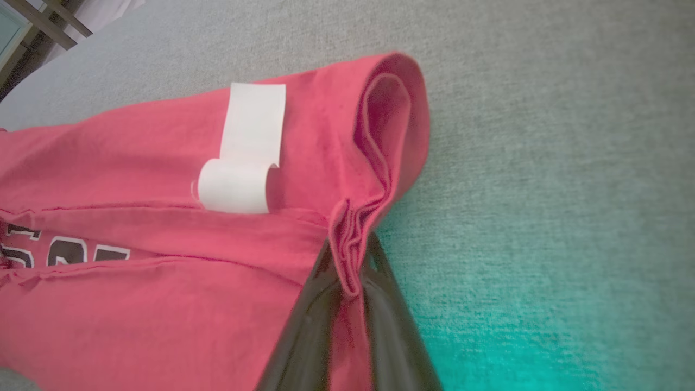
So how far away from us is the point at 541,136 in this picture? Tell me briefly.
Answer: Roughly 9.2 centimeters.
The point at 614,71 vs the point at 77,106: is the first one farther from the camera? Reply YES or NO.
Answer: NO
Is the point at 453,238 nearer the camera than the point at 106,82 is? Reply YES or NO.
Answer: YES
Q: distance between the point at 106,82 and the point at 189,42? Tell me briefly.
Answer: Around 9.1 centimeters, point to point.
Which sits further from the lens, the point at 232,67 or the point at 189,42? Answer in a sentence.
Answer: It's the point at 189,42.
